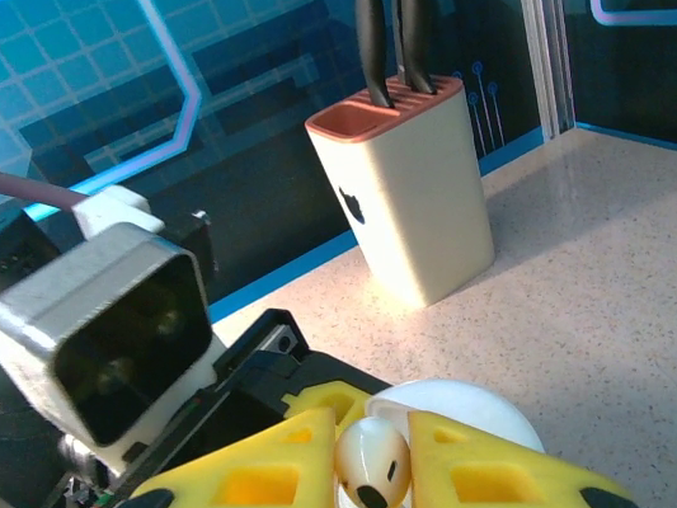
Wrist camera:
Point <554, 330> appears at a camera distance of 435 millimeters.
Point <433, 286> appears at a camera distance of 516 millimeters.
Point <476, 254> appears at a camera distance of 524 millimeters.
Point <351, 125> appears at a camera distance of 511 millimeters.
